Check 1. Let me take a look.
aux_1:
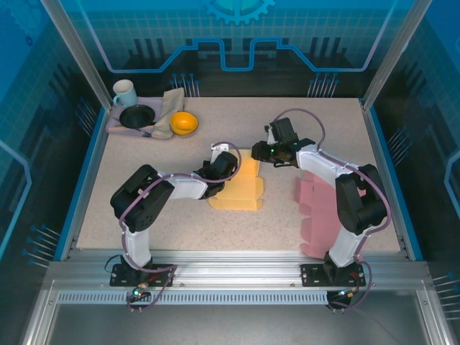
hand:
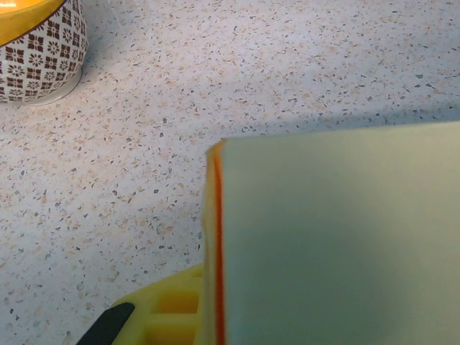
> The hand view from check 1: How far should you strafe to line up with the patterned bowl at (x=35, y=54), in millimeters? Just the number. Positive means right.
-114
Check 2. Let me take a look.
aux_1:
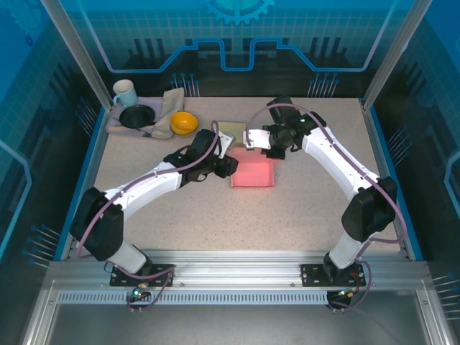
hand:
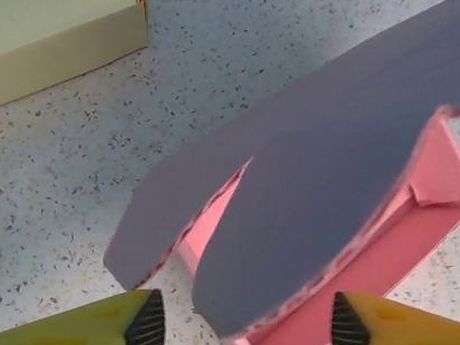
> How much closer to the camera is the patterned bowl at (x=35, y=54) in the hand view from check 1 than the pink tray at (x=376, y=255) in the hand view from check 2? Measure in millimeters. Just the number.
85
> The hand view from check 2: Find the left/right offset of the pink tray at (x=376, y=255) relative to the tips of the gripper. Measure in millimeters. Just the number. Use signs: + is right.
+72
